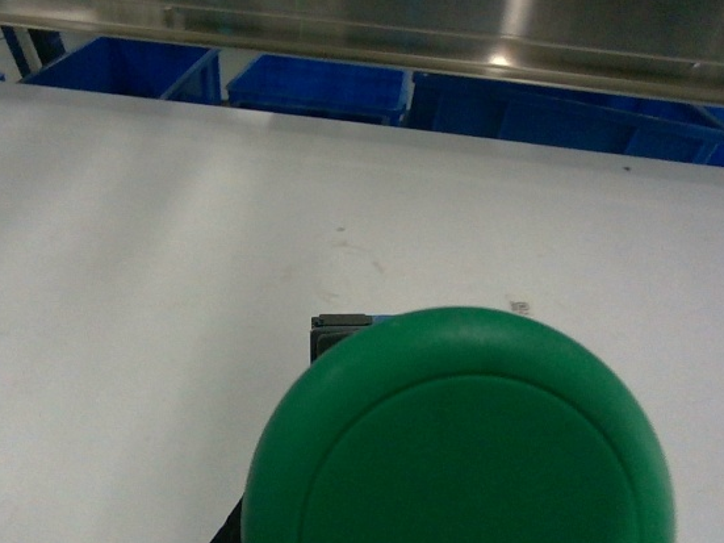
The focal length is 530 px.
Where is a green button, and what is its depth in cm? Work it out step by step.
Position in the image: (456, 471)
Endpoints: (251, 463), (666, 463)
Apparent span = 666 - 251 = 415 px
Actual span: about 5.5 cm
Distance from the camera = focal length * actual span / apparent span = 530 * 5.5 / 415 = 7.0 cm
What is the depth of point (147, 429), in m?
0.322
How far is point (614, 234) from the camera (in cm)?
46.3
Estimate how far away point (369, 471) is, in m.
0.066
